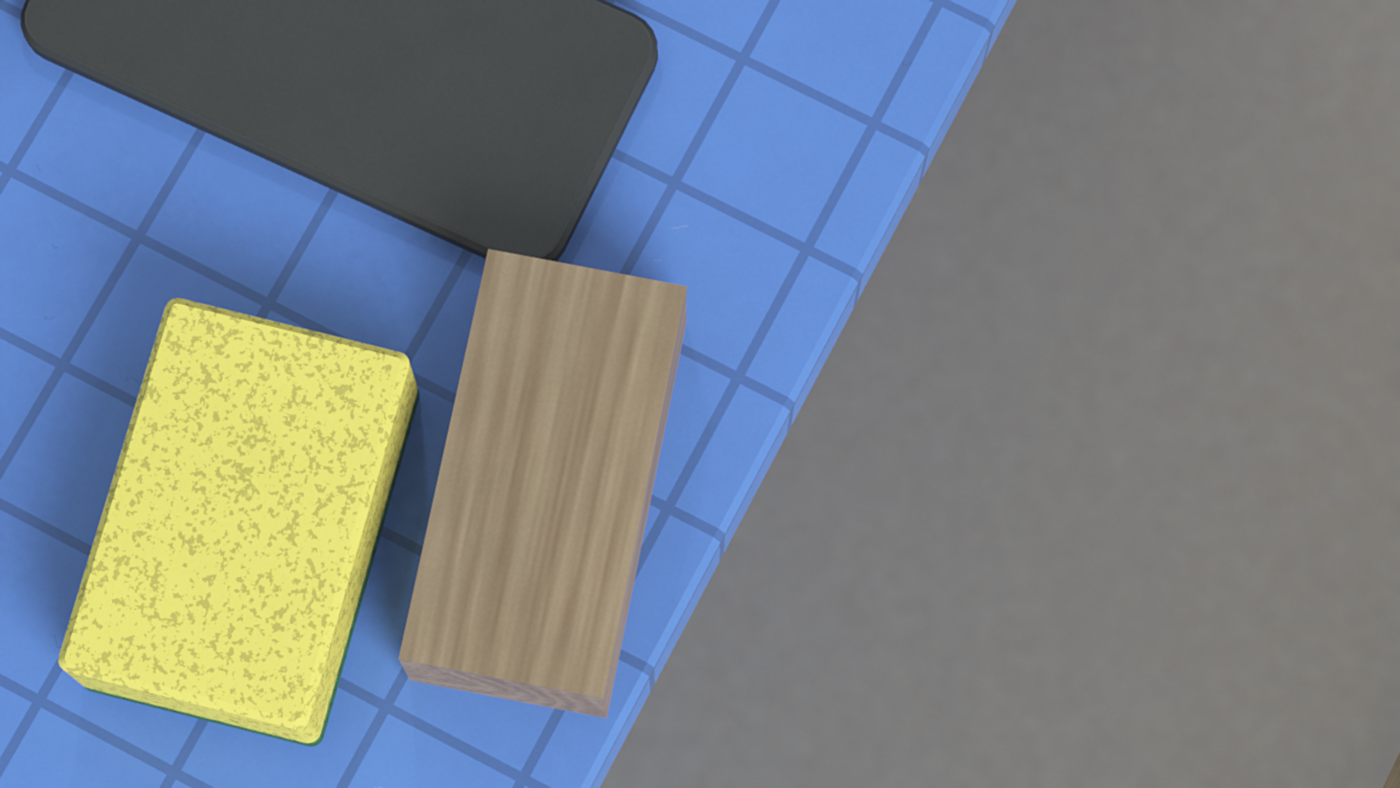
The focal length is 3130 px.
### How far off is the phone located at [387, 96] from whoever took this picture? Tell me briefly.
Close to 32.4 inches.

### The sponge located at [242, 522] — depth? Answer in a sentence.
Its depth is about 30.2 inches.

### How far is the block located at [545, 484] from where the picture was taken? Tell me briefly.
About 30.3 inches.

### what depth is point [328, 493] at
Tell me briefly.
About 30.3 inches from the camera.

